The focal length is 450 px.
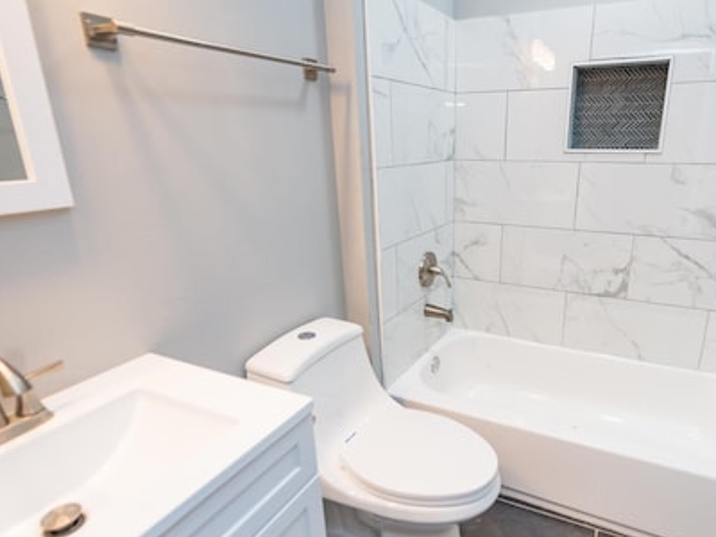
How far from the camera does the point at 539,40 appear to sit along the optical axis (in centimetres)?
179

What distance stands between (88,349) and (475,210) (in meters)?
1.62

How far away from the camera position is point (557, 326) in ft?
6.71

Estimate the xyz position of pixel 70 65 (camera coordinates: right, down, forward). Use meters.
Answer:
(-0.52, -0.38, 0.96)

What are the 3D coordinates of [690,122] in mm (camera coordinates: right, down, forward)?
(1299, -572, 1545)

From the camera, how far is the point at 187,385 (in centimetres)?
99

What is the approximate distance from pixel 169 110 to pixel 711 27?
1.82 meters

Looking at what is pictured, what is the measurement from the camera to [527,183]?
6.42 ft

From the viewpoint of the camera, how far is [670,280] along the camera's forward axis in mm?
1705

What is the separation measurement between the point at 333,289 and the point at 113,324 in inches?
28.6

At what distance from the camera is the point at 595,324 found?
6.36 ft

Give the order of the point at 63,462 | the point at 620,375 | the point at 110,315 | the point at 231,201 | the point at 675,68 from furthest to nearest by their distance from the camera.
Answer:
the point at 620,375, the point at 675,68, the point at 231,201, the point at 110,315, the point at 63,462

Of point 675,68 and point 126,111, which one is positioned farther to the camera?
point 675,68

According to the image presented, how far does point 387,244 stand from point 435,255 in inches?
17.7

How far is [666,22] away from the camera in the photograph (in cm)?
152

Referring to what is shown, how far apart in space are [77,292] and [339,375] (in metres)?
0.76

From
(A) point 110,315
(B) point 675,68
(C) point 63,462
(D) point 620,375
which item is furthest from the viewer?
(D) point 620,375

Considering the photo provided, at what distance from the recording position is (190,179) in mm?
1183

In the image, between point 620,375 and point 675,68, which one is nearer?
point 675,68

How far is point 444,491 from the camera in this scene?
1.18 meters

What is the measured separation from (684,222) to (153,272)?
1875 mm

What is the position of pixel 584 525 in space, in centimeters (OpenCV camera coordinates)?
(85, 96, 152)

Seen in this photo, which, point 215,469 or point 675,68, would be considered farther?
point 675,68
